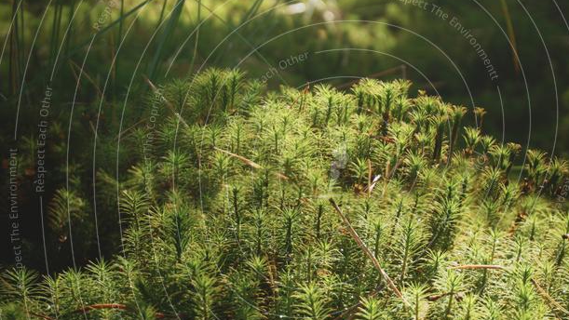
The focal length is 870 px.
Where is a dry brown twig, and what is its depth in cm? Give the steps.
Location: (368, 252)
Endpoints: (329, 198), (409, 307)
Size in the image = √((409 − 329)² + (307 − 198)²) = 135 px
Actual size ≈ 5.7 cm
Distance = focal length × actual size / size in the image = 870 × 5.7 / 135 = 36.7 cm
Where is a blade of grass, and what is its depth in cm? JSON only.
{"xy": [503, 6], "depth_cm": 66.4}
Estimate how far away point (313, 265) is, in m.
0.366
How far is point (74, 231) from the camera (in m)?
0.395
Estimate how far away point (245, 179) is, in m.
0.388
